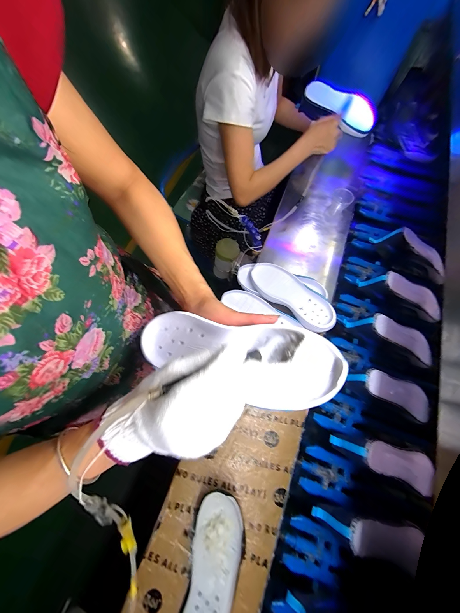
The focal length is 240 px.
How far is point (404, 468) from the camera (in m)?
0.491
